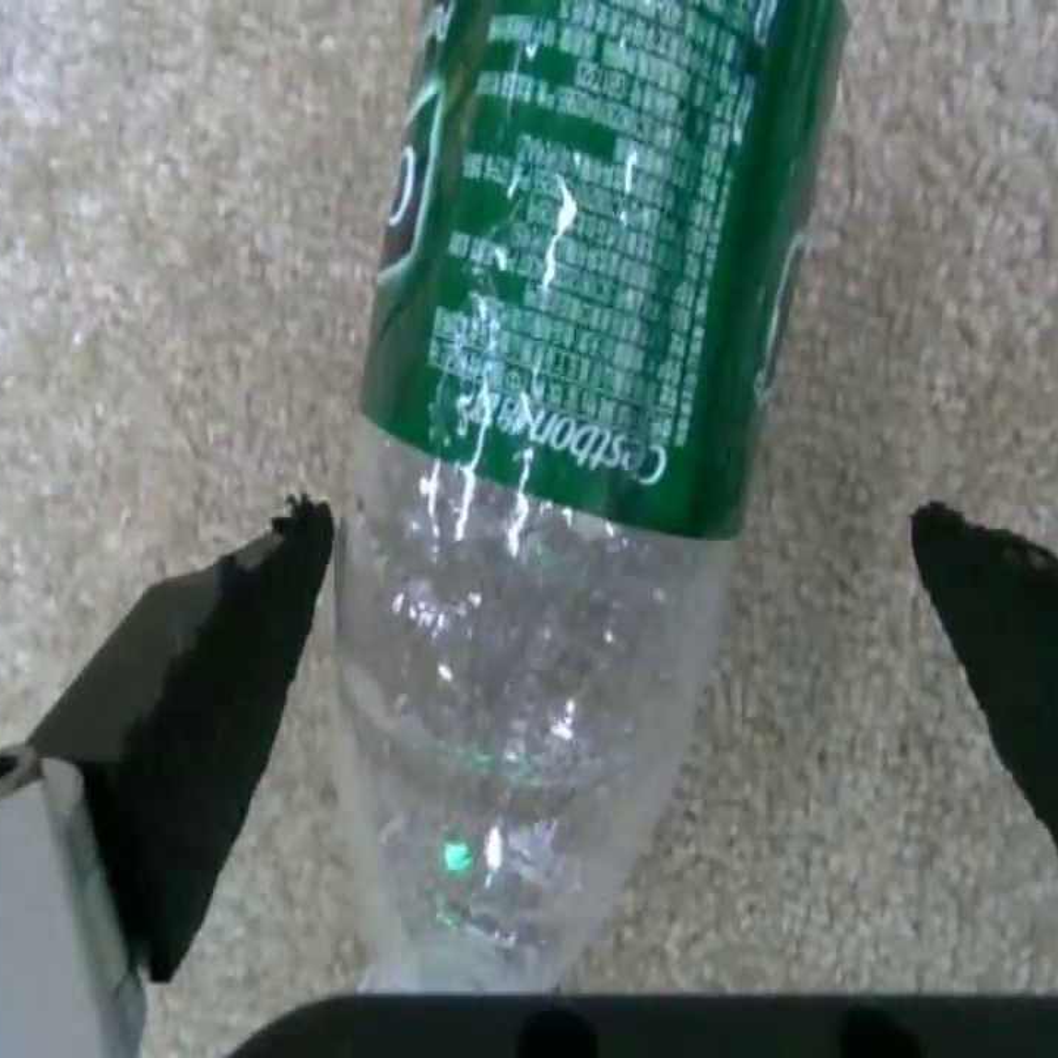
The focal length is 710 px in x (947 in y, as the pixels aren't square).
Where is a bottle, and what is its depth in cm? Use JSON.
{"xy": [566, 487], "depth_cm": 8.9}
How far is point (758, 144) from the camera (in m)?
0.087
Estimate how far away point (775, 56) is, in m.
0.085
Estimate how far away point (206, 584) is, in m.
0.095
